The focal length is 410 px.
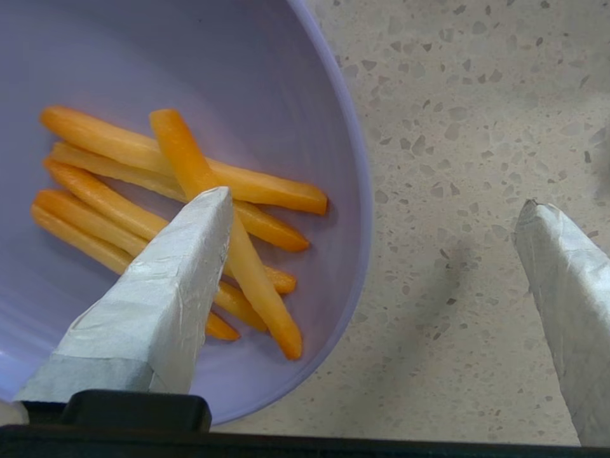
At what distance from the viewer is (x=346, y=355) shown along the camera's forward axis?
0.176 m

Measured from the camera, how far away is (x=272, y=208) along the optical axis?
14.7 centimetres

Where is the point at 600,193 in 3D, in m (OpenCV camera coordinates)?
(0.096, -0.011, 0.126)

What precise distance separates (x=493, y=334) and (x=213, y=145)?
128mm

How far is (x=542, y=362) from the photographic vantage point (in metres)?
0.160

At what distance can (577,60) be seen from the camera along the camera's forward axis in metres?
0.111

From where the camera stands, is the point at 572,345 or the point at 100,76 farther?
the point at 100,76

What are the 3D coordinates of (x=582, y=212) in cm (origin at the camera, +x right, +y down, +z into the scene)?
(9.2, -0.5, 13.0)

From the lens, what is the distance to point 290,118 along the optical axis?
0.134 m

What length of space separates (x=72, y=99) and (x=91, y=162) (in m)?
0.022

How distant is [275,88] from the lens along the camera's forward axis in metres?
0.131

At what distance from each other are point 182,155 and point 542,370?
6.34 inches

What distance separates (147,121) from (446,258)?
11.6 centimetres

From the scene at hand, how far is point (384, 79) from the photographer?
123mm

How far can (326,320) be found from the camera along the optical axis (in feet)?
0.480

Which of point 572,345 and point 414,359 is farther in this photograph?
point 414,359

